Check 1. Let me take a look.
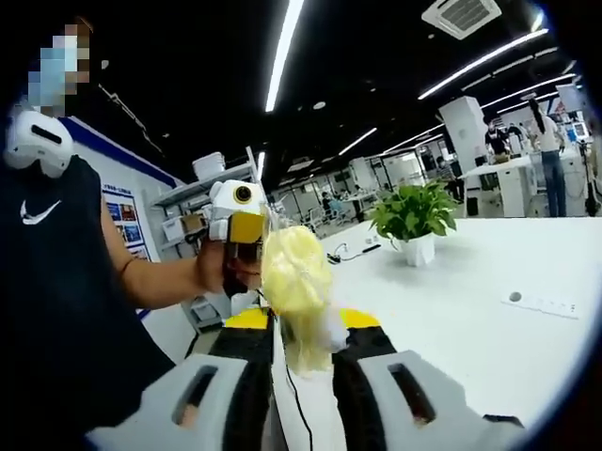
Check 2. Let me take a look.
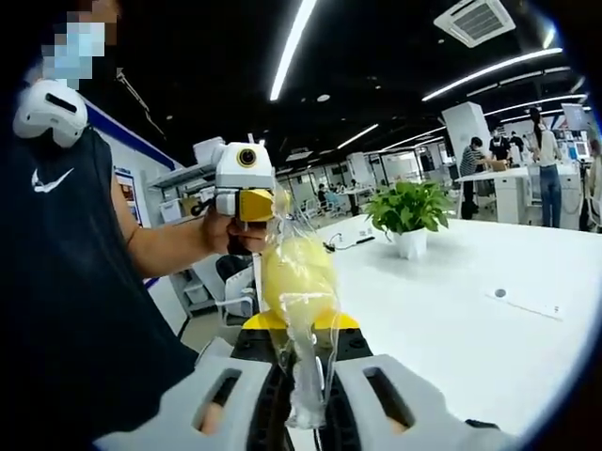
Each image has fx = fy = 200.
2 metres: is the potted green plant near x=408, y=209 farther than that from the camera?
No
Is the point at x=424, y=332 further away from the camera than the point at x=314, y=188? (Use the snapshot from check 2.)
No
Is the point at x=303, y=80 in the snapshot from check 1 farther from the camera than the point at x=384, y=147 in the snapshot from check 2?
No
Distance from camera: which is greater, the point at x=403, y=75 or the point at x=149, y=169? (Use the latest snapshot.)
The point at x=403, y=75
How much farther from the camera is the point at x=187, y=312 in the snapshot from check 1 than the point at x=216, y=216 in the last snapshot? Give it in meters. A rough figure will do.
1.7 metres
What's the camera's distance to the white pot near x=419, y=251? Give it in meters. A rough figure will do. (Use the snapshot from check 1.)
~0.6 metres
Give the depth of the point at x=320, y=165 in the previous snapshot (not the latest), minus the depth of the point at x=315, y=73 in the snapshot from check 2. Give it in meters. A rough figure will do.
3.4 metres
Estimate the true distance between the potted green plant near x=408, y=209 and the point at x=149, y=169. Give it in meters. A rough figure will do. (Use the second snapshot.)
~3.0 metres
